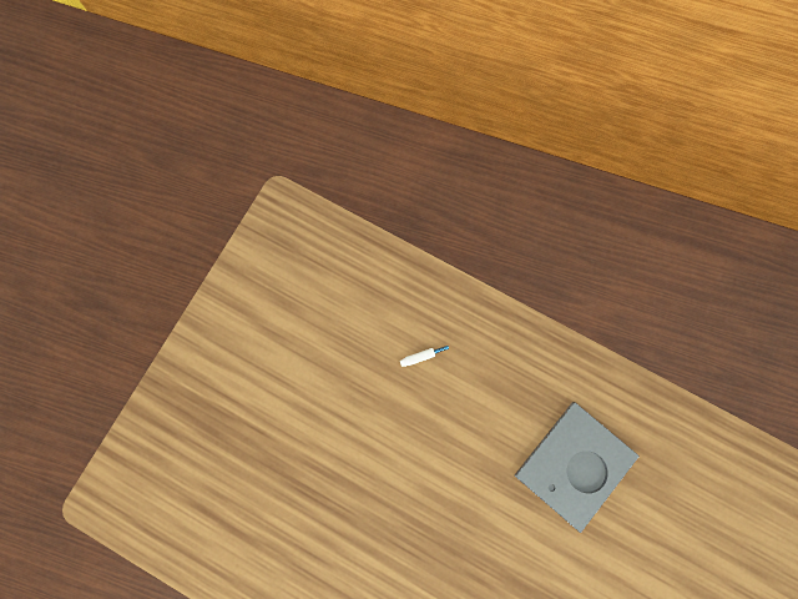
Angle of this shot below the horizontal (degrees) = 79
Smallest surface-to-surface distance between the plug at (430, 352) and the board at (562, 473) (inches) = 4
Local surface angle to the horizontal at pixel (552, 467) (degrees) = 0
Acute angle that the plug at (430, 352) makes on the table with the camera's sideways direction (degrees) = 19
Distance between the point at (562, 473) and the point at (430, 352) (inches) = 6
